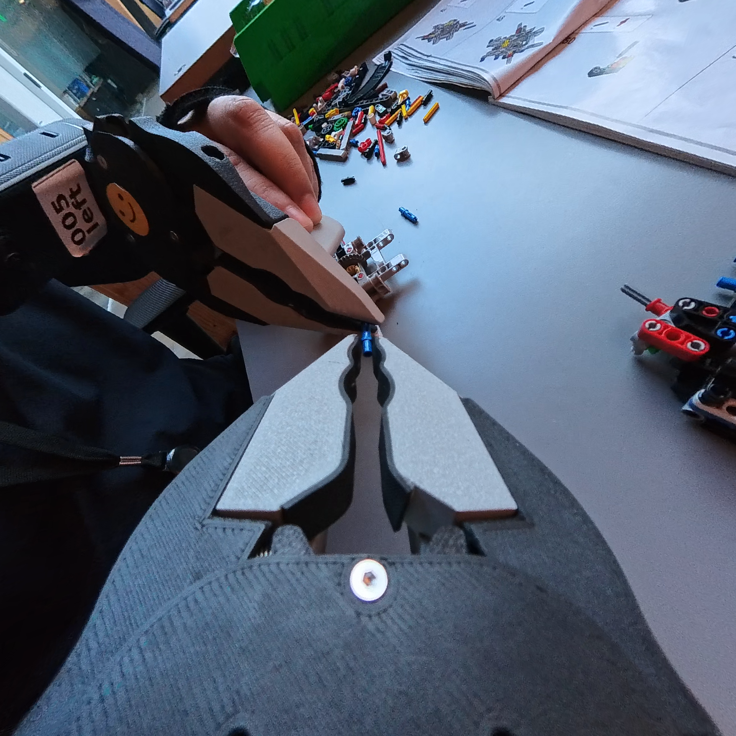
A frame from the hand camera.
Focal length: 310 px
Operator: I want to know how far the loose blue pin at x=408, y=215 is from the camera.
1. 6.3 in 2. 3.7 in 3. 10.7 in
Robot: 3.
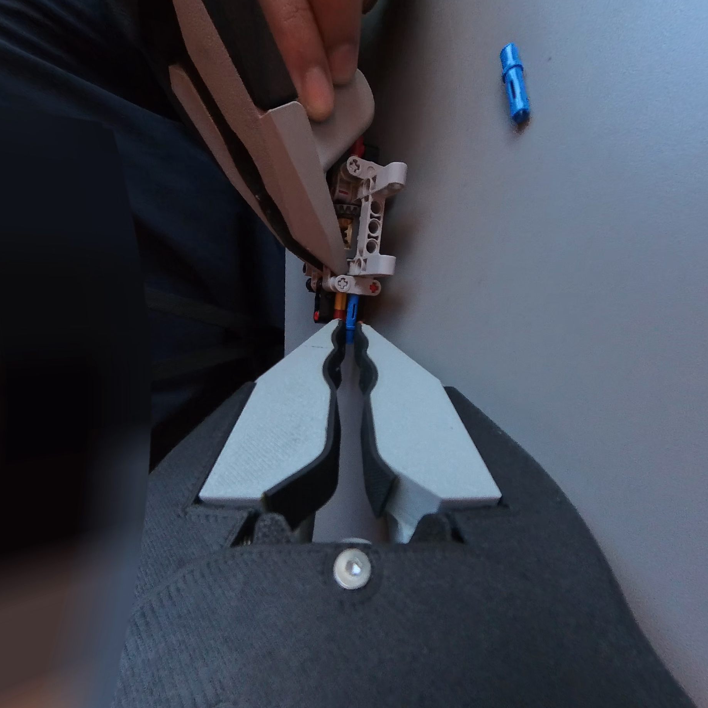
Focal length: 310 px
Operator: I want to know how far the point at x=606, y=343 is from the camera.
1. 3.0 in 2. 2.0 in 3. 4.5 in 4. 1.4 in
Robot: 1.
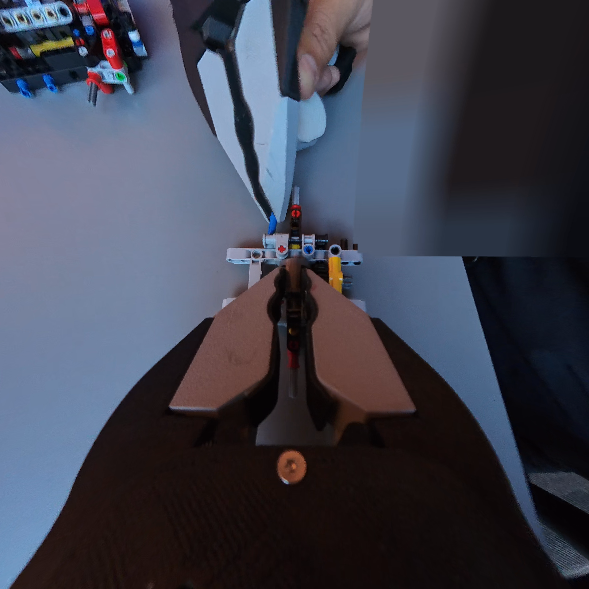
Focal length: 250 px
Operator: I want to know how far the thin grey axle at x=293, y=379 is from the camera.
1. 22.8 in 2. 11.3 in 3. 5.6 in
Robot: 3.
